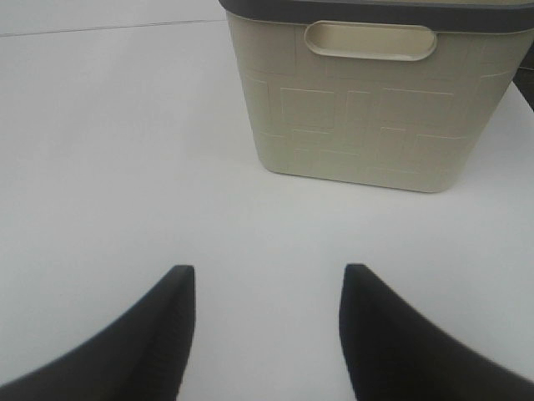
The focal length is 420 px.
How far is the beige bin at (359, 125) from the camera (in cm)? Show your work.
Real size ≈ 21.6 cm
Opposite edges: (244, 96), (502, 96)
Size in pixels = 502 - 244 = 258 px
Distance = focal length × real size / size in pixels = 420 × 21.6 / 258 = 35.2 cm
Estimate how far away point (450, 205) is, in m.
0.43
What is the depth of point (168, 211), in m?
0.45
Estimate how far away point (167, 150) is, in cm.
51.8
